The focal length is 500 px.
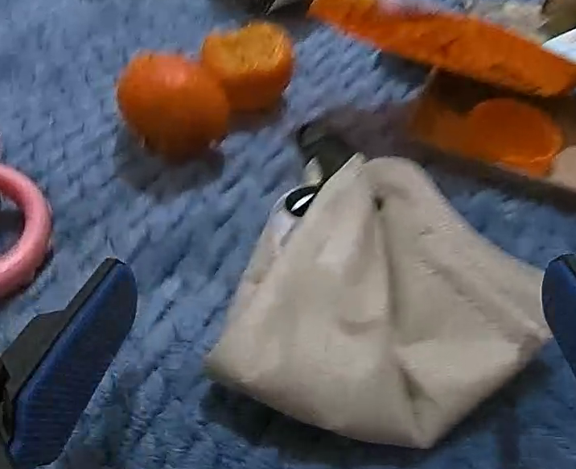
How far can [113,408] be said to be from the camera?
12.7cm

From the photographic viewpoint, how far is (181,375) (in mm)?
135

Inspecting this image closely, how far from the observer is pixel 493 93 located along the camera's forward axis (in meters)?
0.21

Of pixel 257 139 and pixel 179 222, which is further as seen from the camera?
pixel 257 139

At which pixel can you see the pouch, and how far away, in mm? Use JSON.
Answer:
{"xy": [377, 321], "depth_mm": 123}

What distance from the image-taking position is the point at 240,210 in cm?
17.2

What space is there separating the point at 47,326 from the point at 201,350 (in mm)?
60

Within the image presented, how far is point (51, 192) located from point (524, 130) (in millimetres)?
192

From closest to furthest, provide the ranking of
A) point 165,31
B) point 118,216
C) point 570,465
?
point 570,465 < point 118,216 < point 165,31

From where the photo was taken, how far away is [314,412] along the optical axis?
4.52 inches

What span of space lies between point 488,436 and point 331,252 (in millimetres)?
67

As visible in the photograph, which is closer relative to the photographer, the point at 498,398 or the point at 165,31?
the point at 498,398

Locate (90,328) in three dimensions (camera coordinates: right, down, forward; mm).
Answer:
(-39, 20, 92)

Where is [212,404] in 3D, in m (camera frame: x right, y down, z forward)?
(-0.021, 0.046, 0.128)

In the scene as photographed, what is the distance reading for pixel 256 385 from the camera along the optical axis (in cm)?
11.6

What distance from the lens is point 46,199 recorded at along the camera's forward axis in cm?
17.0

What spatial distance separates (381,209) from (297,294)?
0.04m

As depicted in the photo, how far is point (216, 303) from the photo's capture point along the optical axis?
15.0 centimetres
